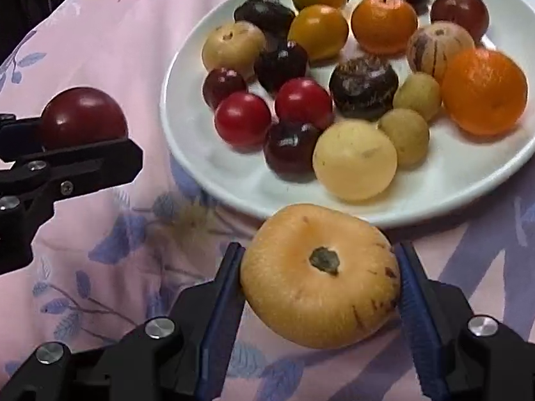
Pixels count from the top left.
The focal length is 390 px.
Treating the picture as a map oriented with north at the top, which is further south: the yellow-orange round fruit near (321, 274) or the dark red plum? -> the yellow-orange round fruit
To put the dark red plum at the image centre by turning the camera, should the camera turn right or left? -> left
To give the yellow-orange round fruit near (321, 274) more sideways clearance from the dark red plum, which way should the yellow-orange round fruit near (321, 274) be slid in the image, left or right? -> right
